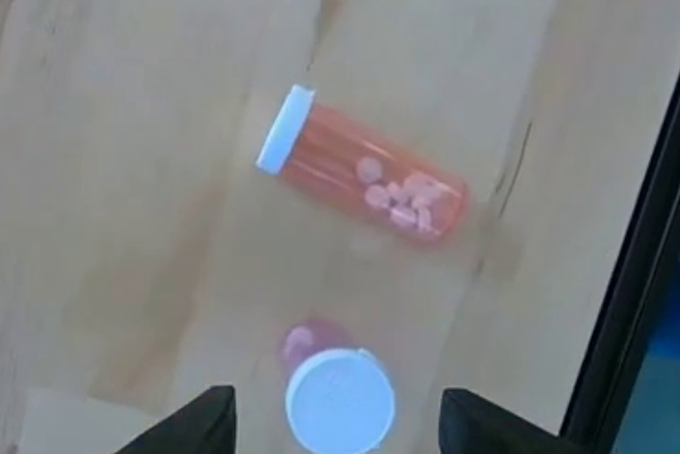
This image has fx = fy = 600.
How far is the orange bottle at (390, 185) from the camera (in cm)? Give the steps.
Actual size ≈ 6.8 cm
Edge pixels: (275, 124), (457, 221)
Size in pixels = √((457 − 275)² + (221 − 124)²) = 206 px
Distance from the camera = focal length × actual size / size in pixels = 600 × 6.8 / 206 = 19.8 cm
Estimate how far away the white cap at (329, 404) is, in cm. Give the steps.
Actual size ≈ 2.8 cm
Edge pixels: (286, 404), (395, 404)
Size in pixels = 395 − 286 = 109 px
Distance from the camera = focal length × actual size / size in pixels = 600 × 2.8 / 109 = 15.4 cm
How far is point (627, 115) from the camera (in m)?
0.214
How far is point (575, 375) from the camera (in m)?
0.229
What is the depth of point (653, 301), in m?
0.223
